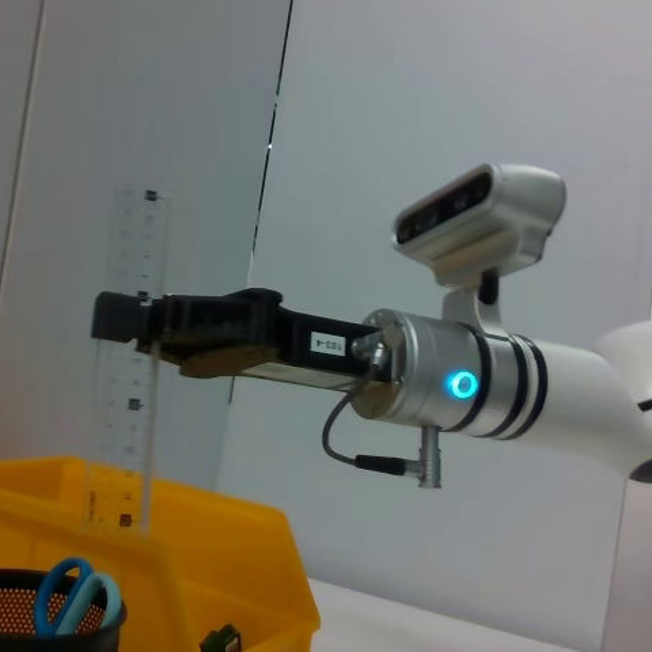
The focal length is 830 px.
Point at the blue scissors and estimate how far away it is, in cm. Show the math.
Position in the image: (91, 583)
Edge pixels: (70, 559), (79, 623)
Size in the image = √((79 − 70)² + (623 − 559)²) = 65 px
True size ≈ 2.9 cm
Distance from the camera = focal length × true size ÷ size in the image = 830 × 2.9 ÷ 65 = 37.0 cm
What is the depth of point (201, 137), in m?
0.797
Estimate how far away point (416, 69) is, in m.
0.865
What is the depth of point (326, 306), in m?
0.882
